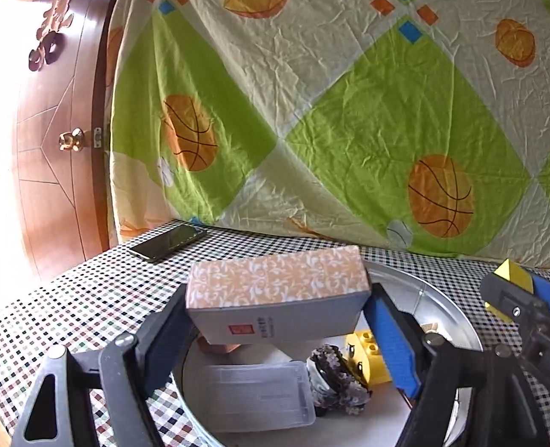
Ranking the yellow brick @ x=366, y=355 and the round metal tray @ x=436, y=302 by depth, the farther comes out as the round metal tray.
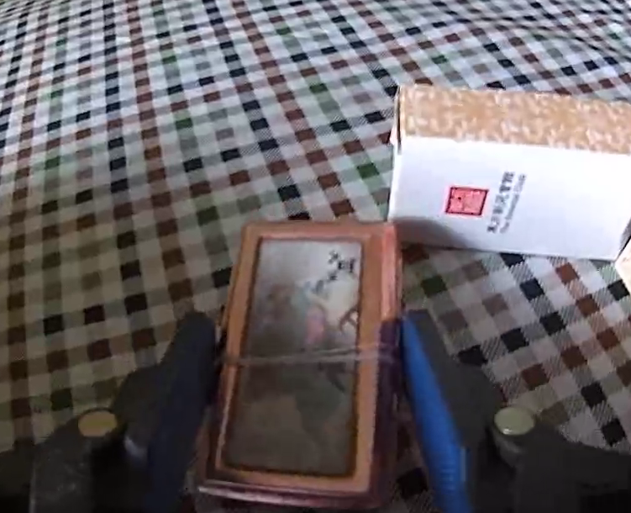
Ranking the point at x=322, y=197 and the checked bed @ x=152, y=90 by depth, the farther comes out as the checked bed @ x=152, y=90.
